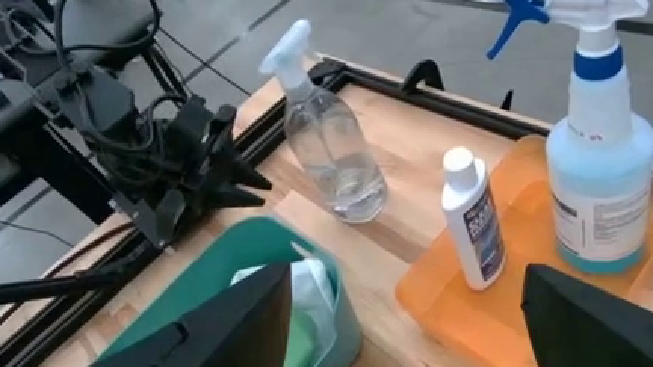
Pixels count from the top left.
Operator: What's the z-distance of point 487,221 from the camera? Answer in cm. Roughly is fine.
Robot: 46cm
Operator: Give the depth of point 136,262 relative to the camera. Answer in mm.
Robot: 757mm
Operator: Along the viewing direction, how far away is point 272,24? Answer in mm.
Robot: 3295mm
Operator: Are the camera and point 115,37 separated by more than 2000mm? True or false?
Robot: false
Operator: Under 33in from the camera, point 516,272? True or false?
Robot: true
